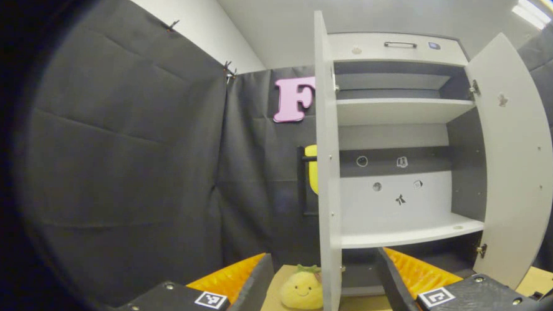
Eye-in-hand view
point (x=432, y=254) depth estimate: 55.2 centimeters
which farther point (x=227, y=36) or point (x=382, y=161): Point (x=227, y=36)
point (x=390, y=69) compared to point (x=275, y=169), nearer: Point (x=390, y=69)
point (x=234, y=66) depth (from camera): 138.5 centimeters
